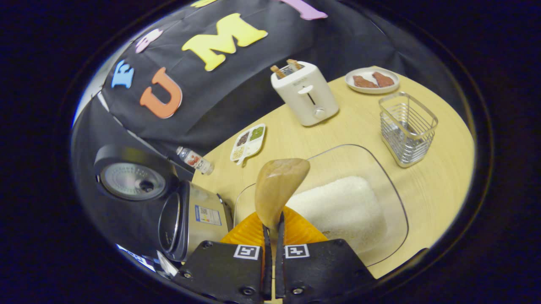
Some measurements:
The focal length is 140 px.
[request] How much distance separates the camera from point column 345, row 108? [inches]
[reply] Approximately 13.3 inches.
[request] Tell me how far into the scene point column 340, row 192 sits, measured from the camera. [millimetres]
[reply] Approximately 213 millimetres.
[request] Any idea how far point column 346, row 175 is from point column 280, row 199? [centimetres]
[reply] Approximately 20.3 centimetres.
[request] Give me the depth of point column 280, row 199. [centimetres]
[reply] Approximately 9.0 centimetres.
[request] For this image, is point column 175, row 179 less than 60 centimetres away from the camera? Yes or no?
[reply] Yes.
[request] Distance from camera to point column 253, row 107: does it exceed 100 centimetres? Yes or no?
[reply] No.
